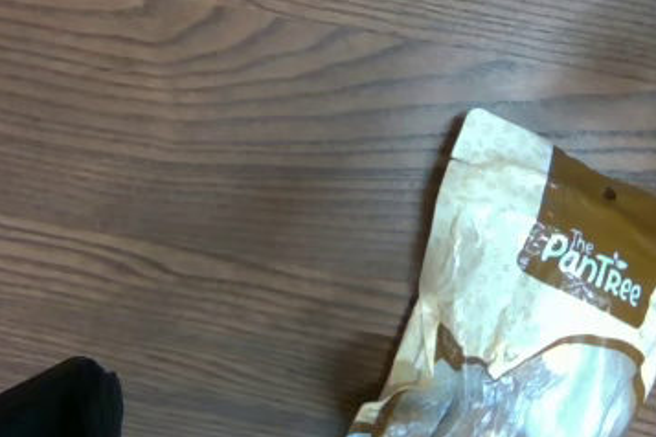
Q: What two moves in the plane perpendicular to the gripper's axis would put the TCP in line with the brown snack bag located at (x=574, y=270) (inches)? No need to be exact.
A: right: 3, down: 3
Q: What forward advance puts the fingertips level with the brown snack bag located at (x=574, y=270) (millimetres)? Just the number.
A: 146
